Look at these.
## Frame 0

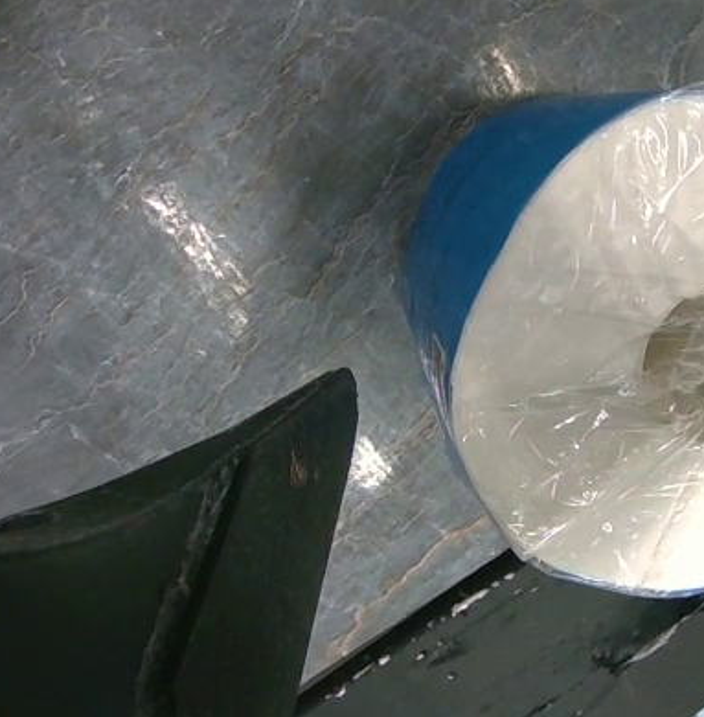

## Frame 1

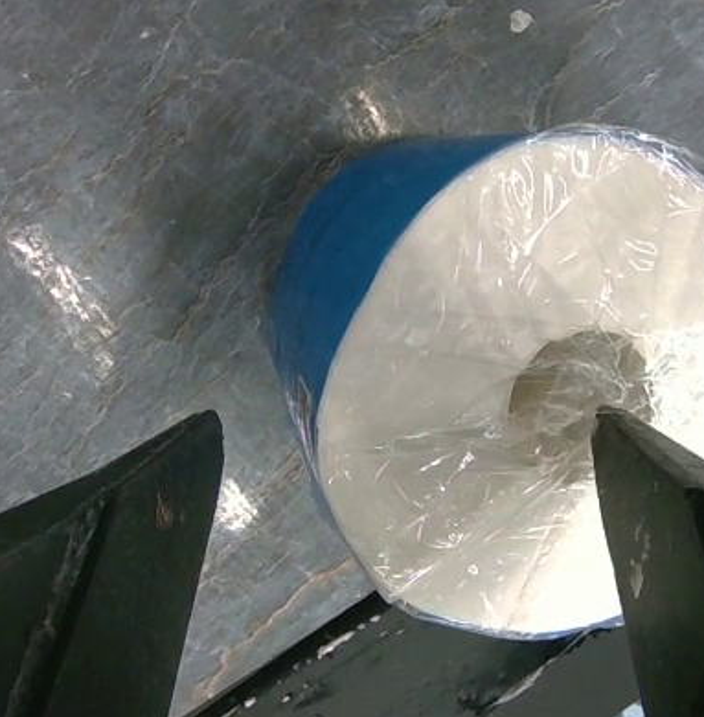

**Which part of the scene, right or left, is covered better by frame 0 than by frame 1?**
Left

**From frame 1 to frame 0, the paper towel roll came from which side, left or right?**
Left

